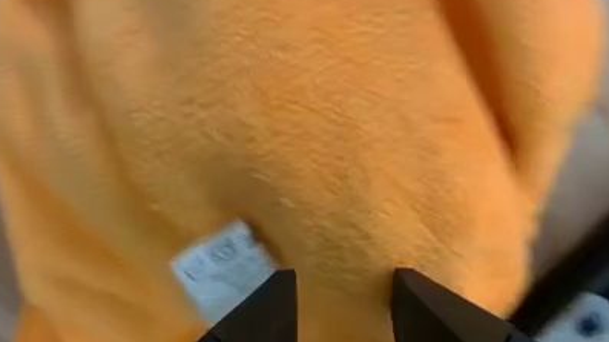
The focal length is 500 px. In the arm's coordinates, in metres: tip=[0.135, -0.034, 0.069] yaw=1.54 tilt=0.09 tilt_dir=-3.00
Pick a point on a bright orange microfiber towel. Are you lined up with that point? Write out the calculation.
Bright orange microfiber towel: at (313, 82)
Going straight down, the gripper lands at: (351, 278)
Offset right in the picture ≈ -0.009 m
Offset up in the picture ≈ 0.044 m
Picture right, in the arm's axes = (cos(yaw), sin(yaw)) = (cos(1.54), sin(1.54)) = (0.031, 1.000)
Picture up, in the arm's axes = (-sin(yaw), cos(yaw)) = (-1.000, 0.031)
Move = offset right * picture right + offset up * picture up = -0.009 * (0.031, 1.000) + 0.044 * (-1.000, 0.031) = (-0.044, -0.008) m
Target = tip + move = (0.135, -0.034) + (-0.044, -0.008) = (0.091, -0.042) m
Length of the move = sqrt((-0.044)^2 + (-0.008)^2) = 0.045 m
Lined up (within 0.02 m)? 0.045 >= 0.02, so no
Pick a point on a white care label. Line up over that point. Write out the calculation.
White care label: at (224, 266)
Going straight down, the gripper lands at: (351, 278)
Offset right in the picture ≈ -0.029 m
Offset up in the picture ≈ 0.002 m
Picture right, in the arm's axes = (cos(yaw), sin(yaw)) = (cos(1.54), sin(1.54)) = (0.031, 1.000)
Picture up, in the arm's axes = (-sin(yaw), cos(yaw)) = (-1.000, 0.031)
Move = offset right * picture right + offset up * picture up = -0.029 * (0.031, 1.000) + 0.002 * (-1.000, 0.031) = (-0.003, -0.029) m
Target = tip + move = (0.135, -0.034) + (-0.003, -0.029) = (0.132, -0.063) m
Length of the move = sqrt((-0.003)^2 + (-0.029)^2) = 0.029 m
Lined up before the move (within 0.02 m)? 0.029 >= 0.02, so no
